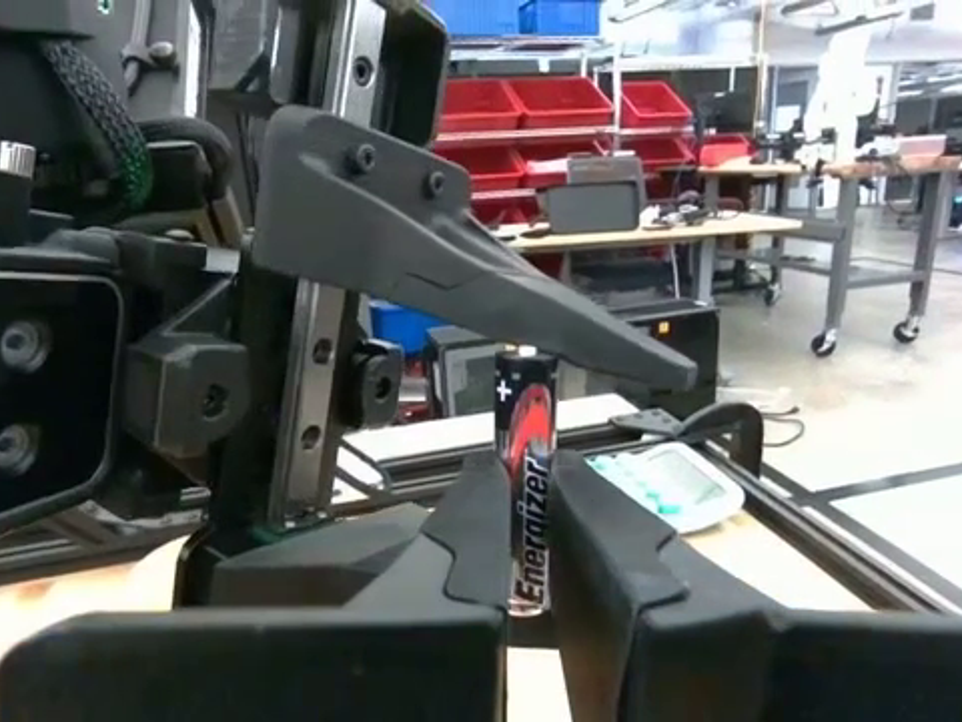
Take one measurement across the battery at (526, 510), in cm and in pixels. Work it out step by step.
Real size ≈ 4.1 cm
Edges: (526, 347), (526, 614)
Size in the image = 614 - 347 = 267 px
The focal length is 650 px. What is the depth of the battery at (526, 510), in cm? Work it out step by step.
Distance = focal length · real size / size in the image = 650 · 4.1 / 267 = 10.0 cm
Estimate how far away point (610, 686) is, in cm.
6.5
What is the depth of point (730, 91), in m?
4.46
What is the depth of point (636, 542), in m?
0.07
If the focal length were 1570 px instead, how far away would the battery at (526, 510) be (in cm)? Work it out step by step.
Distance = focal length · real size / size in the image = 1570 · 4.1 / 267 = 24.1 cm
